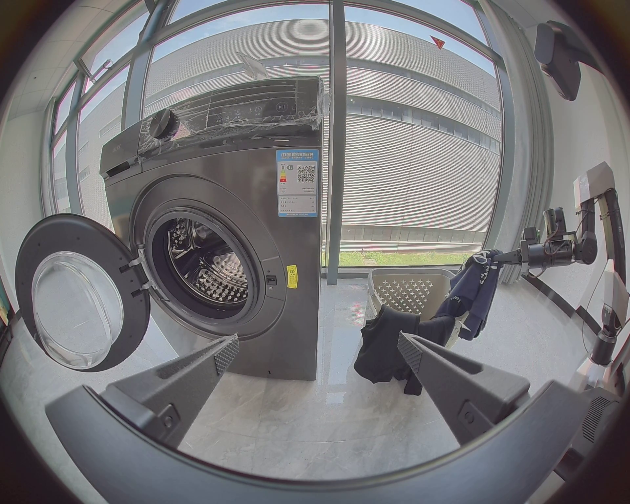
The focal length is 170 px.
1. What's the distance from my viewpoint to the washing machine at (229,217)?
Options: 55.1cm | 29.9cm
29.9cm
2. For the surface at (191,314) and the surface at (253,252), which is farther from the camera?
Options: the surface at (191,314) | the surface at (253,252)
the surface at (191,314)
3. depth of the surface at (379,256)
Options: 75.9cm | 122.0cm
122.0cm
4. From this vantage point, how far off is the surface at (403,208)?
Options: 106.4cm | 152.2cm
106.4cm
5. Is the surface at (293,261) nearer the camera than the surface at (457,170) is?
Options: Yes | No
Yes
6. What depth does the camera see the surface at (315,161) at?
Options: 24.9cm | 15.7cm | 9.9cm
24.9cm
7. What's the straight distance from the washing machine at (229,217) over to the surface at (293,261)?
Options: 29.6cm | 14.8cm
14.8cm
